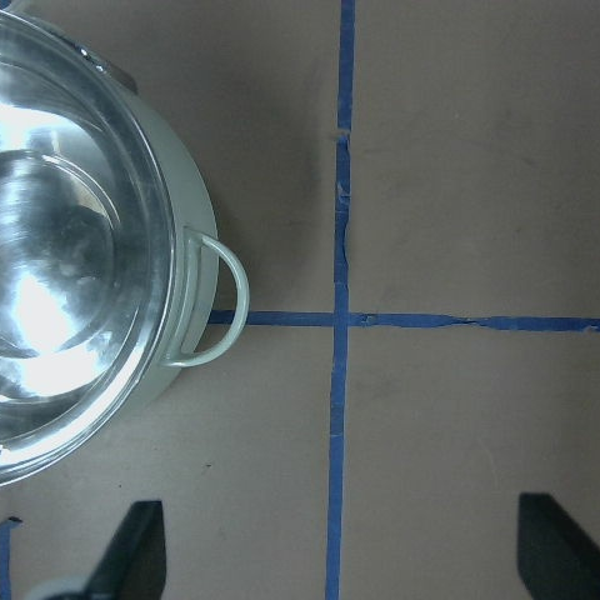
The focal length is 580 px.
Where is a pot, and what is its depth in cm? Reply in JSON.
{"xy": [56, 249], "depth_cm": 35.8}
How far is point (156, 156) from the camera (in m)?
0.283
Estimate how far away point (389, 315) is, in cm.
40.9
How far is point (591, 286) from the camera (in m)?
0.404
